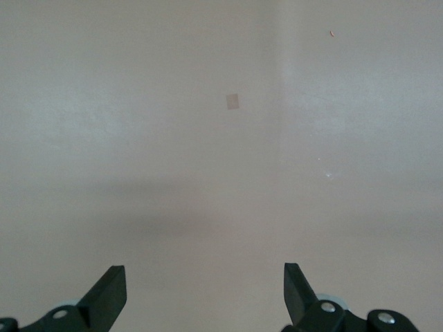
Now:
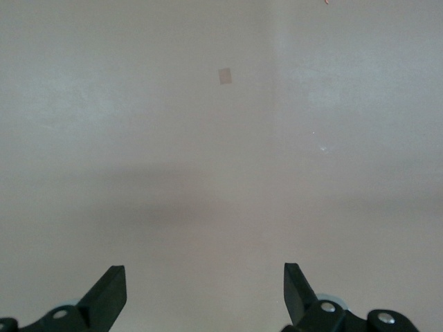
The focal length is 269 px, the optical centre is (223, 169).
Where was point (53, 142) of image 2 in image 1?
[59, 161]
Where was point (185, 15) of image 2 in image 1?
[195, 43]
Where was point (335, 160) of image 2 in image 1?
[340, 186]
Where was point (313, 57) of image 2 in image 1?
[319, 86]
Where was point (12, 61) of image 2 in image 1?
[24, 82]
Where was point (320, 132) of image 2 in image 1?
[326, 158]
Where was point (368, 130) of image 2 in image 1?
[373, 157]
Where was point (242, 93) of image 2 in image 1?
[249, 119]
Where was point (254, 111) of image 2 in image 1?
[260, 136]
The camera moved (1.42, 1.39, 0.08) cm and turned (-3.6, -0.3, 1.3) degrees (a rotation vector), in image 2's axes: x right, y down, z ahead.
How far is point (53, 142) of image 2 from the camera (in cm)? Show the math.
Same point in image 1: (59, 161)
Lens distortion: small
Without the rotation = (59, 161) rotated by (3.6, 0.3, -1.3) degrees = (60, 148)
Parallax in x = 60 - 53 = 7 px, too small to triangulate
Estimated depth: about 57.8 cm
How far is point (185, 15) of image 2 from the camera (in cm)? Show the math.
Same point in image 1: (195, 43)
Lens distortion: small
Without the rotation = (195, 43) rotated by (3.6, 0.3, -1.3) degrees = (192, 23)
Parallax in y = 23 - 15 = 8 px, too small to triangulate
Estimated depth: about 51.3 cm
